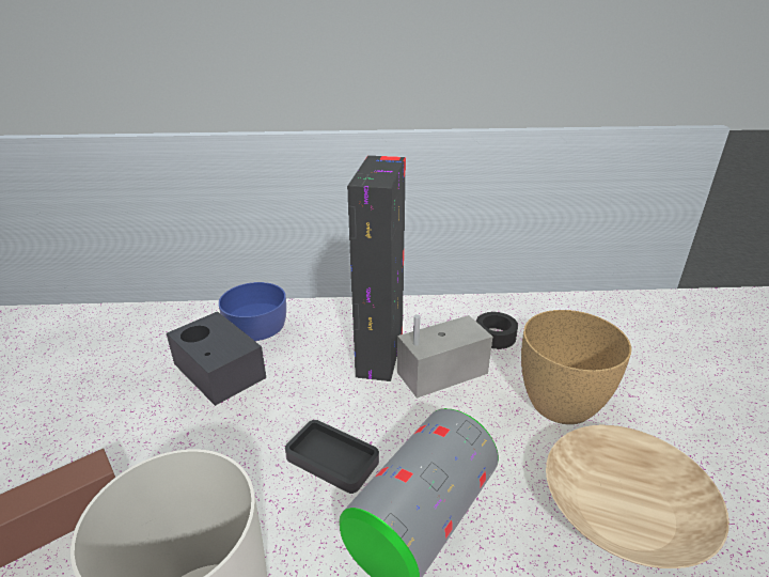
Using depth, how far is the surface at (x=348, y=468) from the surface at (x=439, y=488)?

0.109 metres.

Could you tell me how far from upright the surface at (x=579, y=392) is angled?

5°.

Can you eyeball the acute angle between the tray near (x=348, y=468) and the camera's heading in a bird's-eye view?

59°.

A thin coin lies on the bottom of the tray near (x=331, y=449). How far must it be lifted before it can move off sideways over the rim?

0.008 metres.

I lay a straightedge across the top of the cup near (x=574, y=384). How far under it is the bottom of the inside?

0.076 metres.

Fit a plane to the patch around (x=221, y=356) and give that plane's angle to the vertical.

90°.

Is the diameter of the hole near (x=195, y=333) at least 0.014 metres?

Yes.

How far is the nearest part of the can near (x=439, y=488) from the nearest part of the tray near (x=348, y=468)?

0.026 metres.

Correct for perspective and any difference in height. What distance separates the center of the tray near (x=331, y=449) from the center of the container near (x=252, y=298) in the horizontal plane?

0.230 metres.

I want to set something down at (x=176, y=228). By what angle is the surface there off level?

90°.

